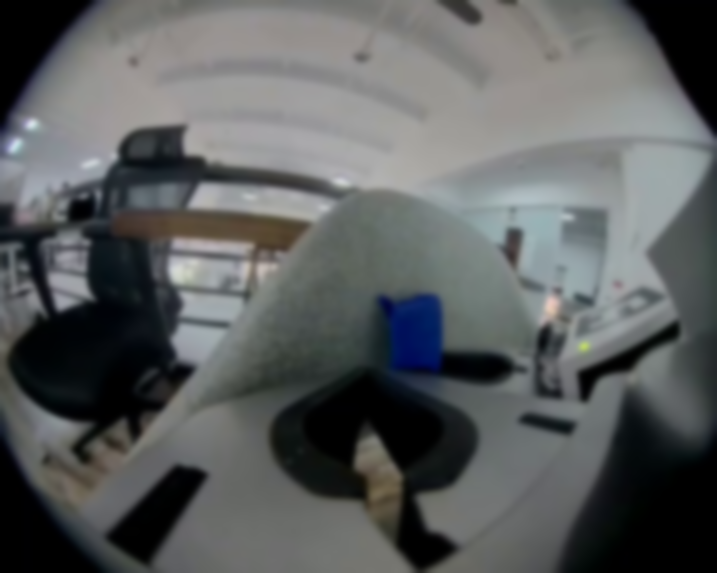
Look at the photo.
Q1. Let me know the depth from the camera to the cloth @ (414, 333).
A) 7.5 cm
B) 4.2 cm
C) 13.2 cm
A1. C

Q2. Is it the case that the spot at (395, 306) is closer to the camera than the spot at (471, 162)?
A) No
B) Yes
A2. B

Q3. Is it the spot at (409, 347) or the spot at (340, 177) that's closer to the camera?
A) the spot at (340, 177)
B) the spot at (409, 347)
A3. B

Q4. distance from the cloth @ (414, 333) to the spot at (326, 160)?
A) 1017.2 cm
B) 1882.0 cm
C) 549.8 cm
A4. C

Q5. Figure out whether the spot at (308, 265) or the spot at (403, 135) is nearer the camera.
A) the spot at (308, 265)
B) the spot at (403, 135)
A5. A

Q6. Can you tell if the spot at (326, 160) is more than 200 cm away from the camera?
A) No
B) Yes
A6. B

